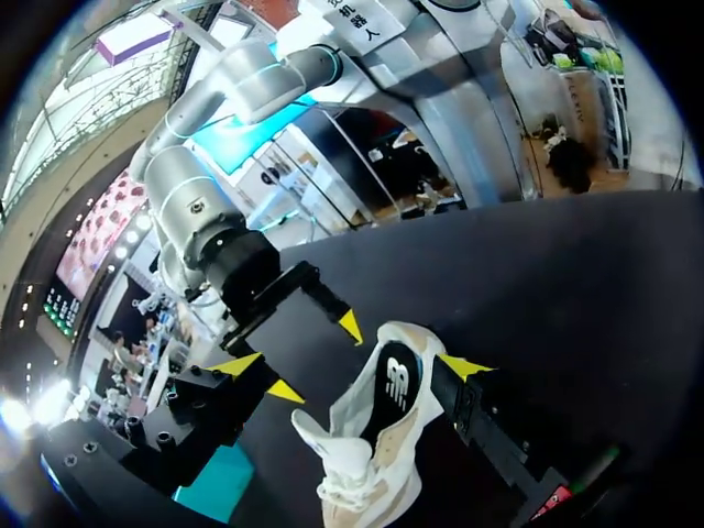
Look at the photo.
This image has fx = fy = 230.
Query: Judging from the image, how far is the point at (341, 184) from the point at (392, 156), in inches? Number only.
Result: 20.7
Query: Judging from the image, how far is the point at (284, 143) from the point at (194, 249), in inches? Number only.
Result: 128.4
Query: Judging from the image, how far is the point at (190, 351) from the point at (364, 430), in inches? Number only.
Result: 96.9
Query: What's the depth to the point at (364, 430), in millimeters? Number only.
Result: 239
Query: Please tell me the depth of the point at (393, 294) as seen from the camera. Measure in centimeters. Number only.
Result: 41.7
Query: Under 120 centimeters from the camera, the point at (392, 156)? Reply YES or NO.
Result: NO.
